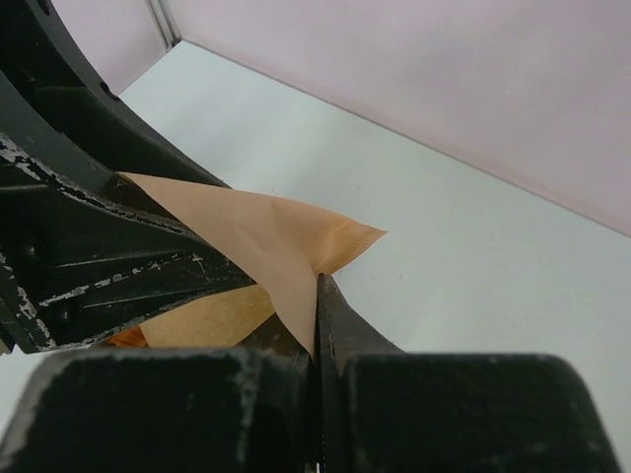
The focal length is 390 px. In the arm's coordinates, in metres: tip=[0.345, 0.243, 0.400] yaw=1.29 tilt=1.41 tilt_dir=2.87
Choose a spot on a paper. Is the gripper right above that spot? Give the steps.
Paper: at (283, 240)
Spot straight below the gripper: (331, 404)
Gap right in the picture: about -0.012 m
Gap up in the picture: about 0.011 m
Picture right, in the arm's axes = (cos(yaw), sin(yaw)) = (cos(1.29), sin(1.29)) = (0.277, 0.961)
Picture up, in the arm's axes = (-sin(yaw), cos(yaw)) = (-0.961, 0.277)
Move = gap right * picture right + gap up * picture up = -0.012 * (0.277, 0.961) + 0.011 * (-0.961, 0.277) = (-0.014, -0.008) m
Goal = tip + move = (0.345, 0.243) + (-0.014, -0.008) = (0.331, 0.235) m
Length of the move = sqrt((-0.014)^2 + (-0.008)^2) = 0.016 m
Lined up (within 0.02 m)? 0.016 < 0.02, so yes
